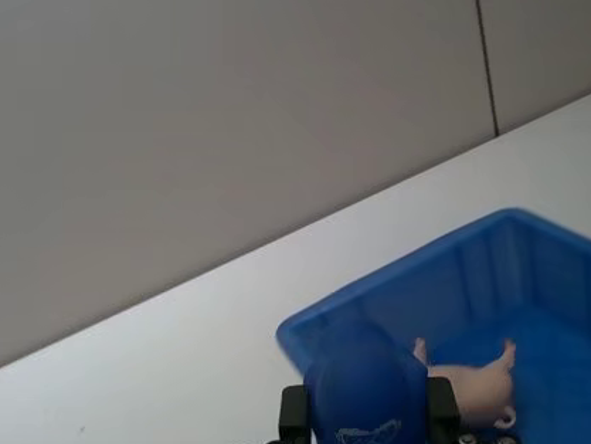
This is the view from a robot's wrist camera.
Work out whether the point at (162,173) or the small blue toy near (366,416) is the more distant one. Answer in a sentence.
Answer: Comparing how far the point at (162,173) and the small blue toy near (366,416) are from the camera, the farther is the point at (162,173).
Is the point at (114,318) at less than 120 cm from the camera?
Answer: yes
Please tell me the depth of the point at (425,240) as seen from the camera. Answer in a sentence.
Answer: The point at (425,240) is at a depth of 48.8 cm.
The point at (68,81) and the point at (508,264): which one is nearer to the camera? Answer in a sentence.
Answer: From the camera's viewpoint, the closer of the point at (68,81) and the point at (508,264) is the point at (508,264).
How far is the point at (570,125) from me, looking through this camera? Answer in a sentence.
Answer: The point at (570,125) has a depth from the camera of 61.1 cm.
